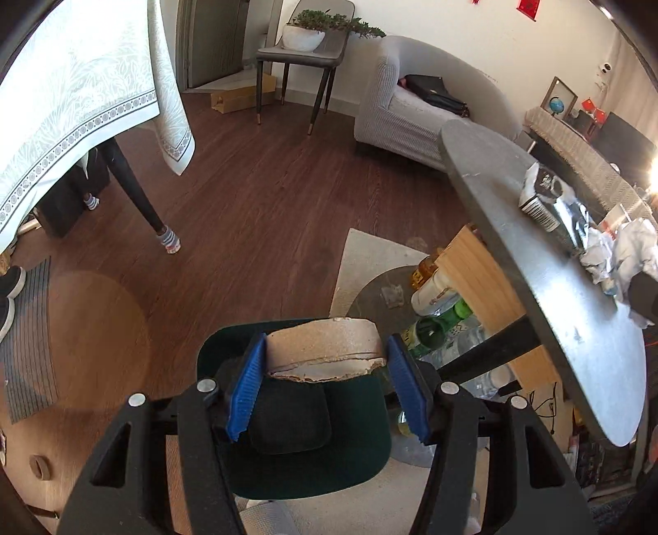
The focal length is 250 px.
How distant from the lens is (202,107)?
4.126 ft

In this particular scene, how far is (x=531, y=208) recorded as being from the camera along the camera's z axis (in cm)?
14.1

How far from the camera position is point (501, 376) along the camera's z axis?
0.261m

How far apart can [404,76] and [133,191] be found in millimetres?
1372

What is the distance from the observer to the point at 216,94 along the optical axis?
1.205 metres

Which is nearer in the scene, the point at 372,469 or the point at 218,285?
the point at 372,469

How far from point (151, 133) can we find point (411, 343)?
1.584 metres

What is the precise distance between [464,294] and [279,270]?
49.5 cm

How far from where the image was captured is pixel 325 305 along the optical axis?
657mm

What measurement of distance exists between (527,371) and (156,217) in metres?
0.811

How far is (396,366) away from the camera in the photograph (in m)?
0.099

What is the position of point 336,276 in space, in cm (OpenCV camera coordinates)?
(2.7, 1.0, 71.3)

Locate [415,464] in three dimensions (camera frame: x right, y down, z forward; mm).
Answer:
(167, 361, 352)

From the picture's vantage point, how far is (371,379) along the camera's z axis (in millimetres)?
299

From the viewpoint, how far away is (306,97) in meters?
1.393

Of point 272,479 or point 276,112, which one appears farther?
point 276,112

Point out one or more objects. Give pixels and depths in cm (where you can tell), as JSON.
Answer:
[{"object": "torn cardboard ring", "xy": [327, 350]}, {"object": "dark green bin", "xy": [362, 449], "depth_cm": 30.4}]

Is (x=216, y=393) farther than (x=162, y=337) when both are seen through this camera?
No
